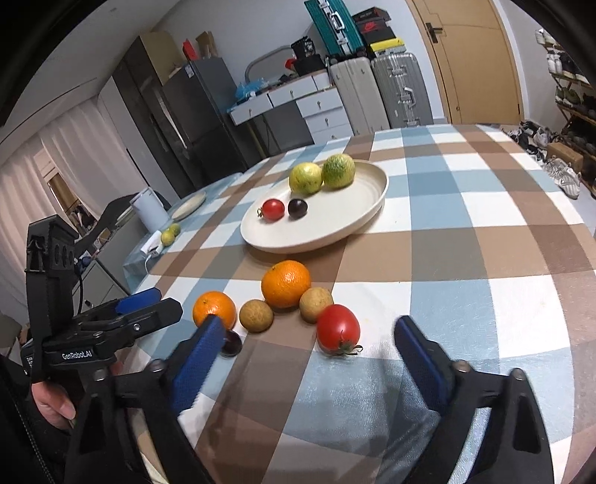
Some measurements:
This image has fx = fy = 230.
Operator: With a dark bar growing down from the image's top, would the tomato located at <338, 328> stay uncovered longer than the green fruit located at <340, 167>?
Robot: Yes.
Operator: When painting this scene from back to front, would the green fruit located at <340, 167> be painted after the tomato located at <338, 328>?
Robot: No.
